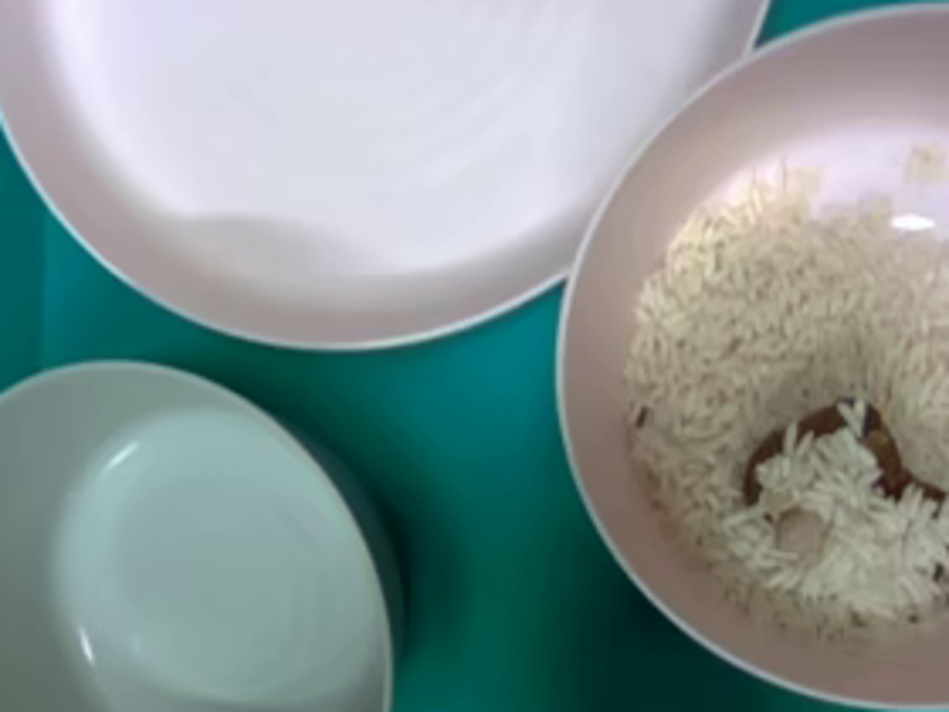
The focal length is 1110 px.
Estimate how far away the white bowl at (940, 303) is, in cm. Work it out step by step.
Real span ≈ 11.9 cm
Endpoints: (940, 5), (940, 706)
Apparent span = 706 - 5 = 701 px
Depth = focal length × real span / apparent span = 1110 × 11.9 / 701 = 18.8 cm
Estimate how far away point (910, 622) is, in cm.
20.6
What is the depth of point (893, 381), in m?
0.221
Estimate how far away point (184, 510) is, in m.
0.278
